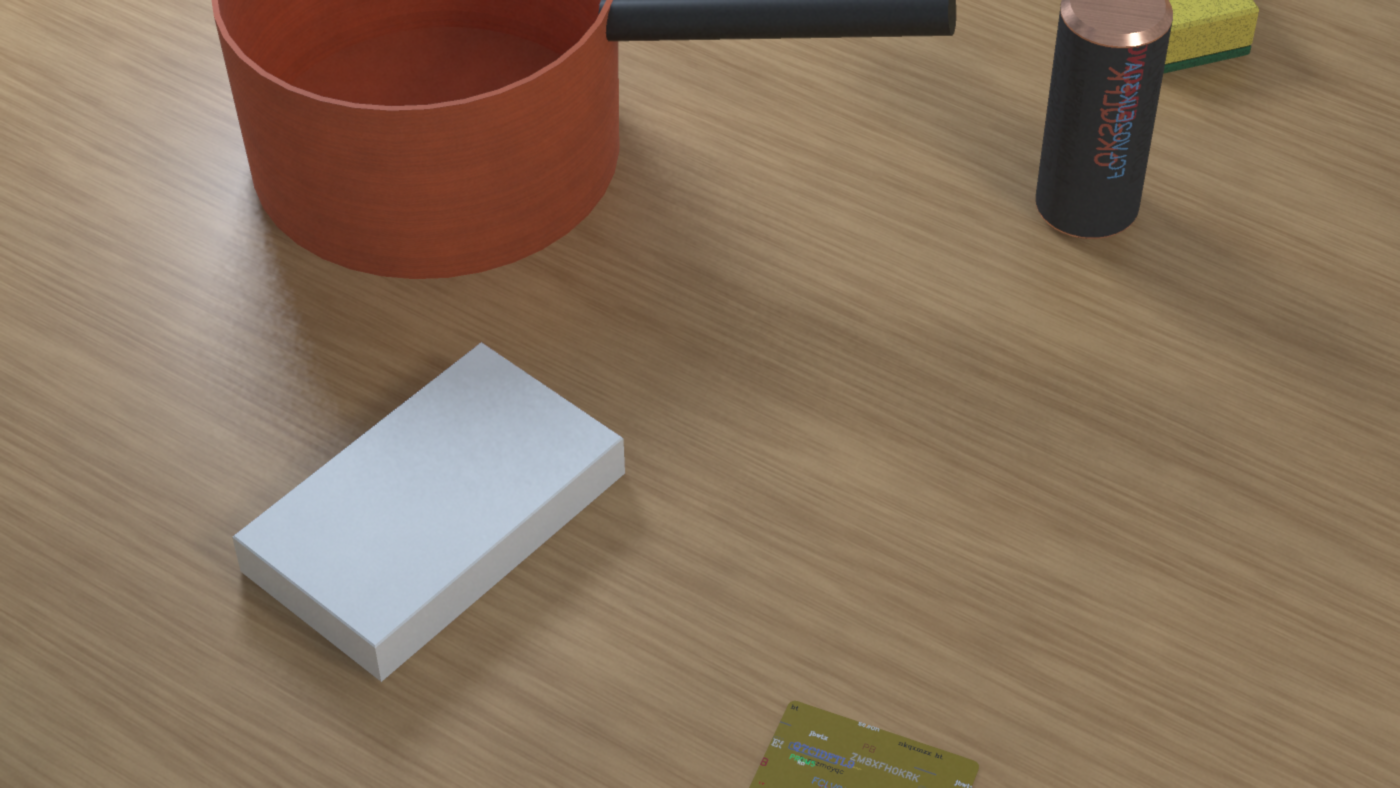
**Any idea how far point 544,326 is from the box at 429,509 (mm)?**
around 146 mm

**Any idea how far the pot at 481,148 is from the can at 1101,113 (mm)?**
around 297 mm

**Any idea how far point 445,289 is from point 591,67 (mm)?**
around 134 mm

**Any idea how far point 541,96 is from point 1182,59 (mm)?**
around 373 mm

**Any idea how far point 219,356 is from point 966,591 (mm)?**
around 382 mm

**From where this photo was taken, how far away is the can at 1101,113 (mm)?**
around 1165 mm

